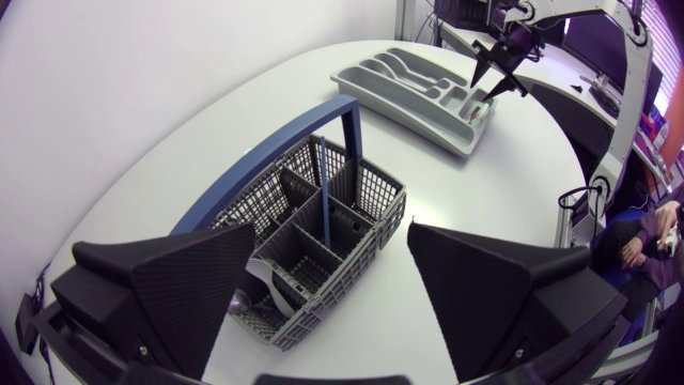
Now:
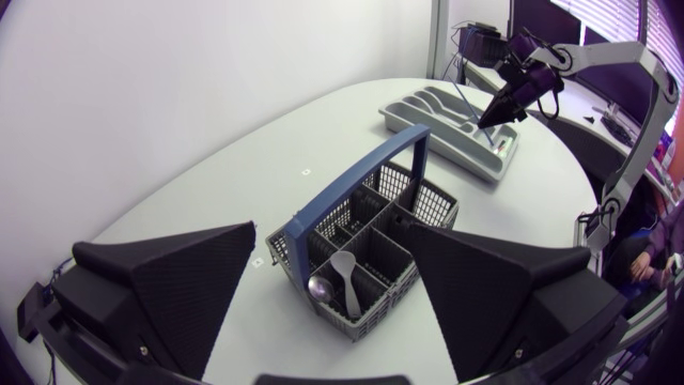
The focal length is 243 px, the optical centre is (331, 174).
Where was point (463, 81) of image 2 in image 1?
[439, 44]
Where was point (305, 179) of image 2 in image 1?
hidden
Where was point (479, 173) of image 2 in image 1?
[447, 147]
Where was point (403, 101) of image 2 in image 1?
[360, 65]
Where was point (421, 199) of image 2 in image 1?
[363, 182]
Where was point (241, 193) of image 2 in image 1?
[185, 180]
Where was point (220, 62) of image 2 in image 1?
[161, 44]
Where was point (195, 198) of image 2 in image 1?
[144, 189]
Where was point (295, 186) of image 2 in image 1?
hidden
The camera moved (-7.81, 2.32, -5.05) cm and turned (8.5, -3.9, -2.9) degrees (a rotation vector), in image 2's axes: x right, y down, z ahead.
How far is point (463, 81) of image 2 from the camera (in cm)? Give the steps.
Same point in image 1: (439, 44)
Lens distortion: too large to triangulate
Estimated depth ≈ 129.8 cm
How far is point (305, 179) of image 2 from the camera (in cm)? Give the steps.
Same point in image 1: hidden, so can't triangulate
Estimated depth ≈ 52.7 cm
